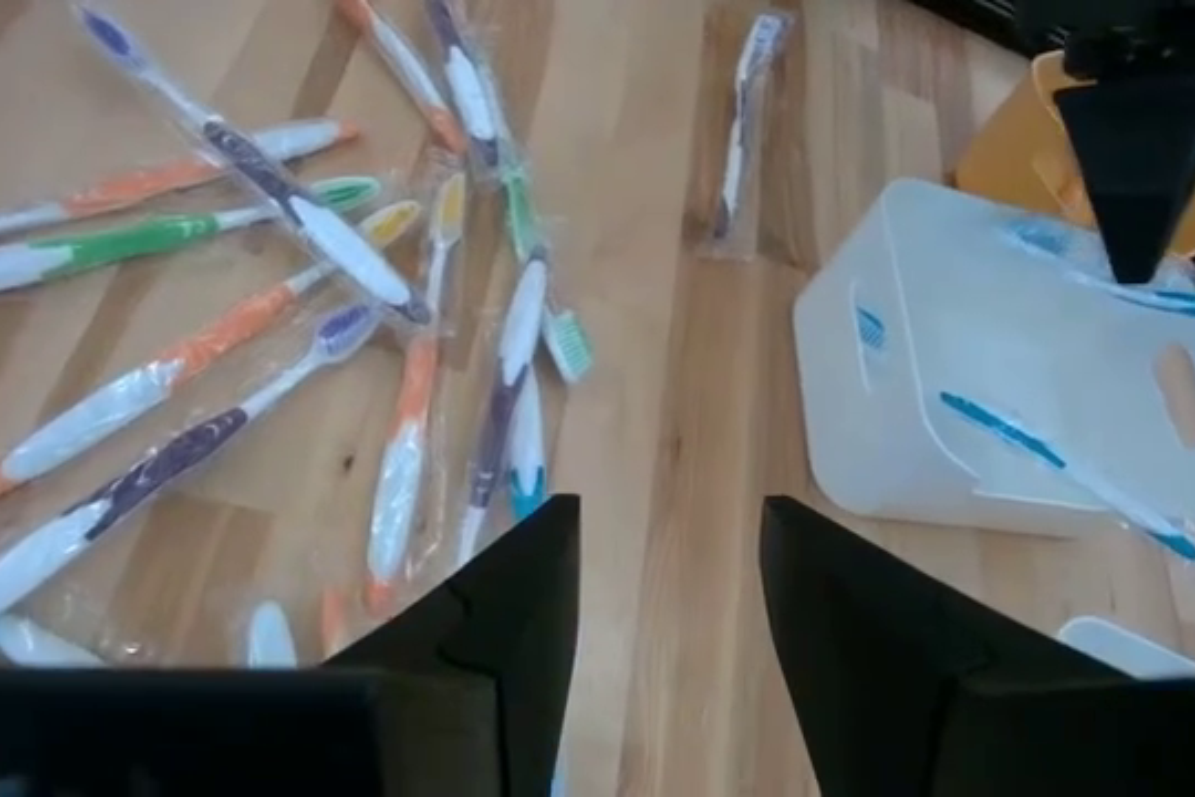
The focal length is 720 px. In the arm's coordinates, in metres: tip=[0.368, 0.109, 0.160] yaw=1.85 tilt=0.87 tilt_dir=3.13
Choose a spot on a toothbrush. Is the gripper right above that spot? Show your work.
Toothbrush: at (40, 554)
Where the gripper would land: (474, 658)
Gap right in the image: about -0.134 m
Gap up in the image: about 0.020 m
Image right, in the arm's axes = (cos(yaw), sin(yaw)) = (cos(1.85), sin(1.85)) = (-0.276, 0.961)
Image up, in the arm's axes = (-sin(yaw), cos(yaw)) = (-0.961, -0.276)
Move = gap right * image right + gap up * image up = -0.134 * (-0.276, 0.961) + 0.020 * (-0.961, -0.276) = (0.018, -0.134) m
New position = tip + move = (0.368, 0.109) + (0.018, -0.134) = (0.386, -0.025) m
Length of the move = sqrt(0.018^2 + (-0.134)^2) = 0.135 m
Lined up (within 0.02 m)? 0.135 >= 0.02, so no
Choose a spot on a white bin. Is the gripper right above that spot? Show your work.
White bin: at (937, 311)
Where the gripper would land: (474, 658)
Gap right in the image: about 0.241 m
Gap up in the image: about 0.193 m
Image right, in the arm's axes = (cos(yaw), sin(yaw)) = (cos(1.85), sin(1.85)) = (-0.276, 0.961)
Image up, in the arm's axes = (-sin(yaw), cos(yaw)) = (-0.961, -0.276)
Move = gap right * image right + gap up * image up = 0.241 * (-0.276, 0.961) + 0.193 * (-0.961, -0.276) = (-0.252, 0.178) m
New position = tip + move = (0.368, 0.109) + (-0.252, 0.178) = (0.116, 0.287) m
Length of the move = sqrt((-0.252)^2 + 0.178^2) = 0.309 m
Lined up (within 0.02 m)? 0.309 >= 0.02, so no
